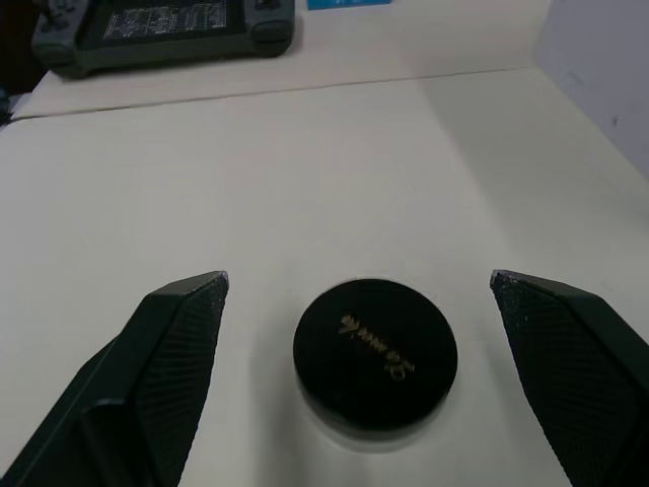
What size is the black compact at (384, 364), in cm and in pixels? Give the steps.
True span ≈ 4.8 cm
Edge pixels: (318, 298), (431, 411)
Apparent span = √((431 − 318)² + (411 − 298)²) = 160 px
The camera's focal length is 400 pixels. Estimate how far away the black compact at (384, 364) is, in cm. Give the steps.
Distance from the camera = focal length × true span / apparent span = 400 × 4.8 / 160 = 12.0 cm
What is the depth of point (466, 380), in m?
0.122
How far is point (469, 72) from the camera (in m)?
0.272
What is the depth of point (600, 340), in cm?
6.4
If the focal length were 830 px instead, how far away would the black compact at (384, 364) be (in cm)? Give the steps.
Distance from the camera = focal length × true span / apparent span = 830 × 4.8 / 160 = 24.9 cm
